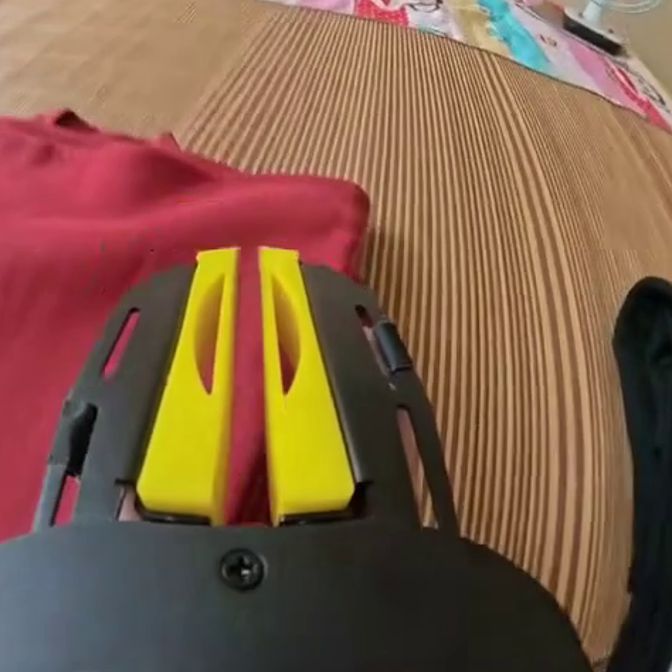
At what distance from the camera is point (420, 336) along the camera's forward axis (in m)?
0.30

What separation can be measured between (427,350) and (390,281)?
6.3 centimetres

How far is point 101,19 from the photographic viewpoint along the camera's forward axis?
0.43 meters

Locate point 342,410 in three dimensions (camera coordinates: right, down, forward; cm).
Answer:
(0.1, 1.5, 7.9)

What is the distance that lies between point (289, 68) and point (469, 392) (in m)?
0.44

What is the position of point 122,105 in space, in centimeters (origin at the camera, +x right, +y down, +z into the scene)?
(-22.9, -25.2, 34.1)

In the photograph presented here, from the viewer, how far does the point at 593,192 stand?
46.5 centimetres

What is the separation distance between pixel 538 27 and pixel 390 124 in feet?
2.76

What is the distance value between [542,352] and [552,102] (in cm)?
51.3

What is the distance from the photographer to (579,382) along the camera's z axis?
1.050 feet

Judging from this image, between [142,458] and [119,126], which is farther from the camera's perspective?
[119,126]

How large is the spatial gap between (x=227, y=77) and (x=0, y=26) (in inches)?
20.11

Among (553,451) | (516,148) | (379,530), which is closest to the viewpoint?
(379,530)

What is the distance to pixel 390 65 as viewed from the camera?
500 millimetres

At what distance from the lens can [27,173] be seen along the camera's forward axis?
25.0 centimetres

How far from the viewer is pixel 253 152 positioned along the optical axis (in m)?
0.35

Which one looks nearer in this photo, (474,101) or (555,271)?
(555,271)

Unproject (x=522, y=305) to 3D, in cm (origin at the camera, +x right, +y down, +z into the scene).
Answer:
(16.8, -2.1, 34.2)

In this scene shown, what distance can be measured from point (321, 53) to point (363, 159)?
251 mm

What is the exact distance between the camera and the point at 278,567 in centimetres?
5.1

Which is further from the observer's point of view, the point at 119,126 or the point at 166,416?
the point at 119,126

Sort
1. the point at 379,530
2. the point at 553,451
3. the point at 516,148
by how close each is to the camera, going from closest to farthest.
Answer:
the point at 379,530 < the point at 553,451 < the point at 516,148

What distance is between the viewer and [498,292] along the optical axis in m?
0.34
